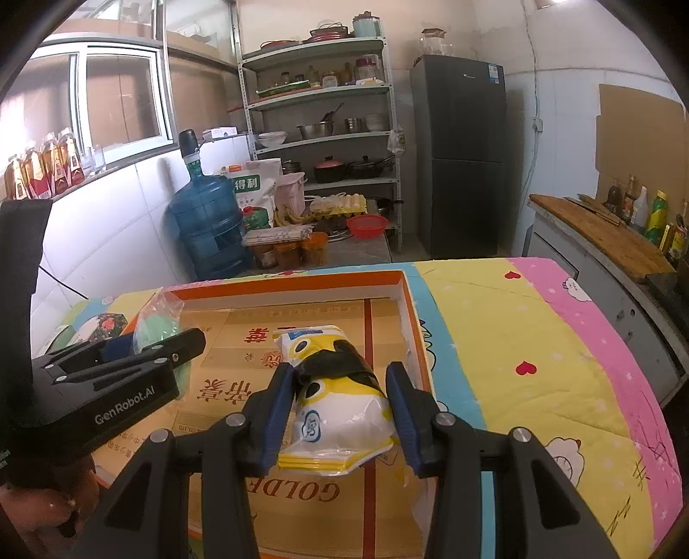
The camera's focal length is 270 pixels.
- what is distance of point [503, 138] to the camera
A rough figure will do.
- Point [503, 138] sits about 4 feet away.
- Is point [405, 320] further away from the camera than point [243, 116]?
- no
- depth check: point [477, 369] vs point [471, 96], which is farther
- Point [471, 96] is further away.
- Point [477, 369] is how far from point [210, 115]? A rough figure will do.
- My estimate is 7 feet.
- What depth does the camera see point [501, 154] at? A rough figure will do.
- Roughly 4 feet.
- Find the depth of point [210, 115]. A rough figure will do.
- Roughly 4 feet.
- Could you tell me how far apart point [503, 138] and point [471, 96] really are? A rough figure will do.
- I get 1 foot.
